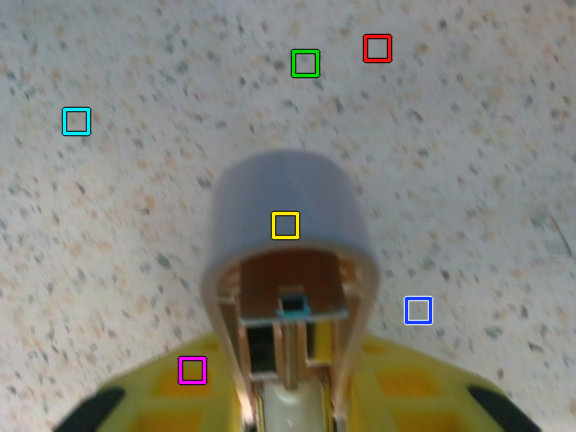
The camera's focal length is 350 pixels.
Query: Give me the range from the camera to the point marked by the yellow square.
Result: I'd estimate 4.8 centimetres.
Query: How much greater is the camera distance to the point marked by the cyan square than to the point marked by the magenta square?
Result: It's 3.6 centimetres deeper.
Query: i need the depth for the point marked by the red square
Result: The camera is 10.0 centimetres from the point marked by the red square.
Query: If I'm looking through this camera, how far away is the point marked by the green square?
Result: About 10.2 centimetres from the camera.
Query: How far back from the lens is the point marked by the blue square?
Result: 10.0 centimetres from the camera.
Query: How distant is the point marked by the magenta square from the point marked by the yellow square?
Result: Around 4.2 centimetres.
